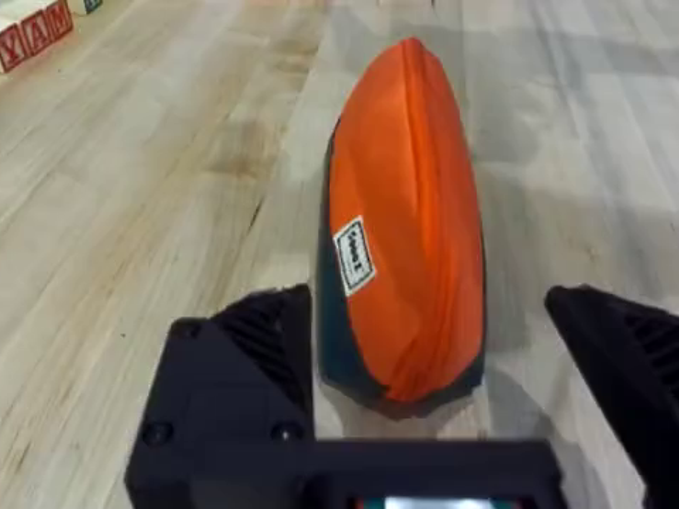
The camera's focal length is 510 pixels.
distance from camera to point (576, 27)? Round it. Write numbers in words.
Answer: fifty-eight centimetres
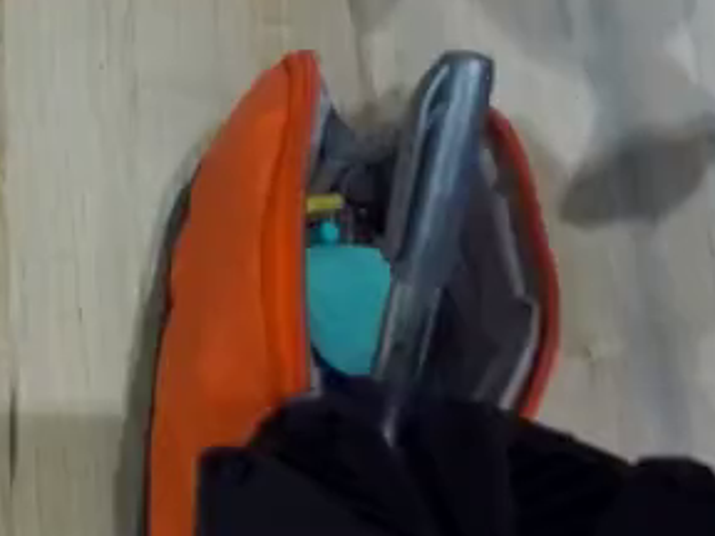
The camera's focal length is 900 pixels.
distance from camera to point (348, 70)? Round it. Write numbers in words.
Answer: thirty-five centimetres
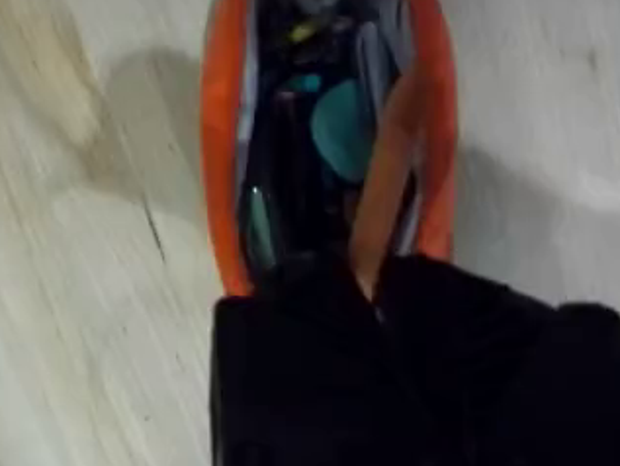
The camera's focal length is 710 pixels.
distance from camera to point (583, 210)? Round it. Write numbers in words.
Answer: thirty-five centimetres
